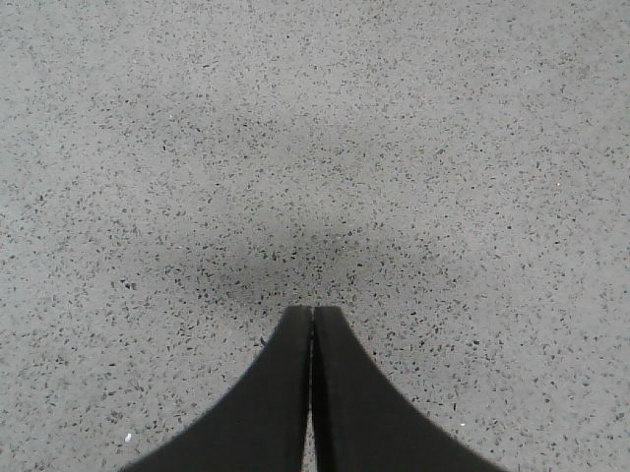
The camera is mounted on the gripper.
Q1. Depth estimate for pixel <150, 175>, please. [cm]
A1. ~31.1 cm

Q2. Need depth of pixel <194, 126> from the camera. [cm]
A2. ~32.6 cm

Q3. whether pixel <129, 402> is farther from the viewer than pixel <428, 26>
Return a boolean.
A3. false

